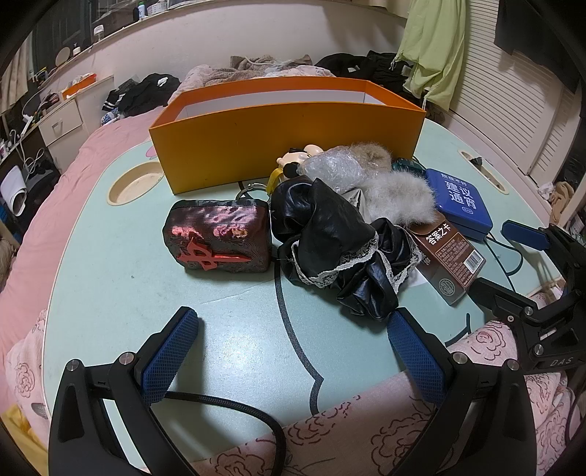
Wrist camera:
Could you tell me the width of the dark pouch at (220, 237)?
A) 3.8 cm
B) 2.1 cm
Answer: A
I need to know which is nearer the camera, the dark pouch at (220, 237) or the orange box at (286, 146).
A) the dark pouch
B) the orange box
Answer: A
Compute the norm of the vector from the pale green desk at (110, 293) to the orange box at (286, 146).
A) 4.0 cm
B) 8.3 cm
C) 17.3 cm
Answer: C
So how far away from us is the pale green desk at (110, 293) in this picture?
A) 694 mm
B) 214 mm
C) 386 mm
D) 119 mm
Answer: D
